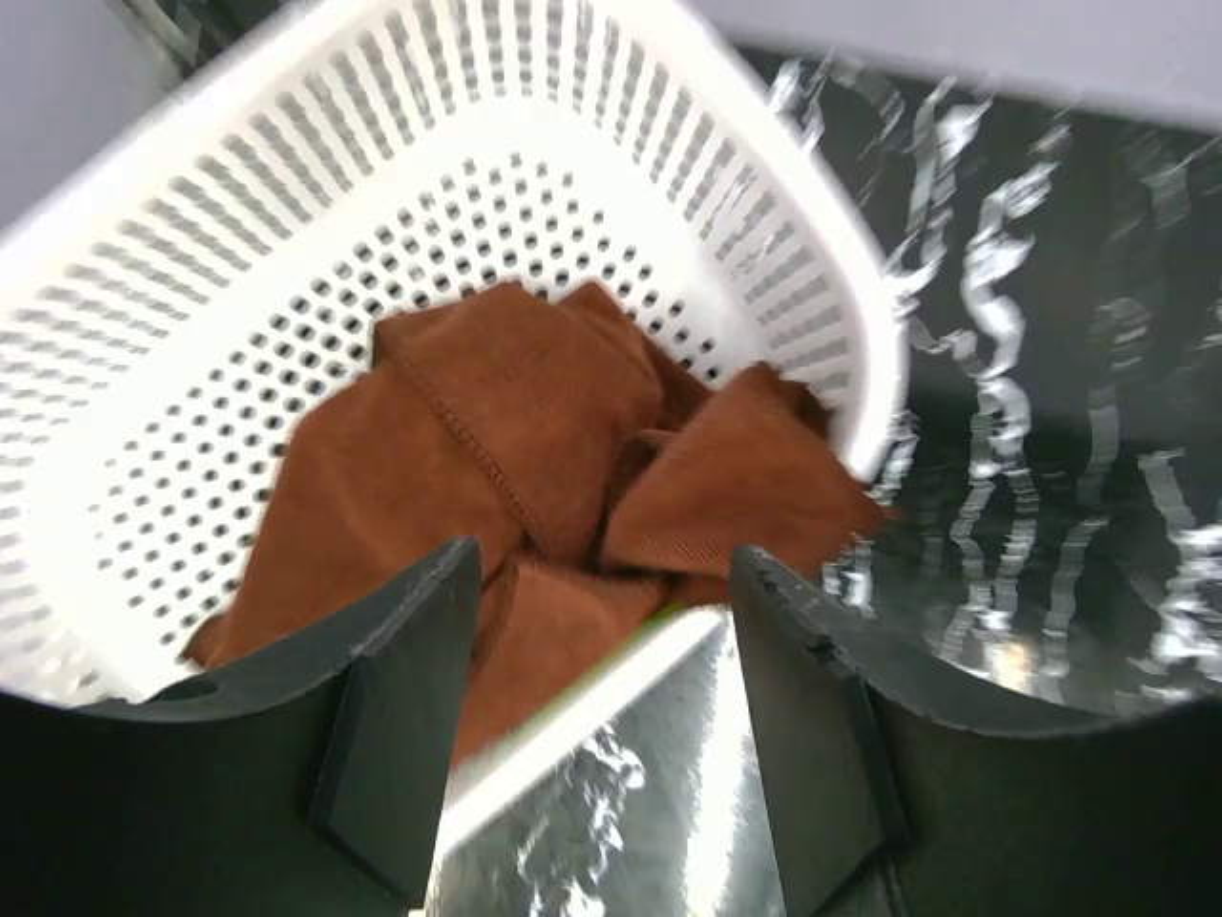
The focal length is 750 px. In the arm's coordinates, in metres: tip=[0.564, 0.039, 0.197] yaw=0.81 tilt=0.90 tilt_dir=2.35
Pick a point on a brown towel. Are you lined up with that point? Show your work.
Brown towel: at (516, 421)
Where the gripper would land, going straight down: (590, 527)
Error right in the image: about -0.030 m
Error up in the image: about 0.040 m
Image right, in the arm's axes = (cos(yaw), sin(yaw)) = (cos(0.81), sin(0.81)) = (0.689, 0.724)
Image up, in the arm's axes = (-sin(yaw), cos(yaw)) = (-0.724, 0.689)
Move = error right * image right + error up * image up = -0.030 * (0.689, 0.724) + 0.040 * (-0.724, 0.689) = (-0.050, 0.006) m
Goal = tip + move = (0.564, 0.039) + (-0.050, 0.006) = (0.514, 0.045) m
Distance to move = sqrt((-0.050)^2 + 0.006^2) = 0.050 m
Lined up (within 0.02 m)? 0.050 >= 0.02, so no
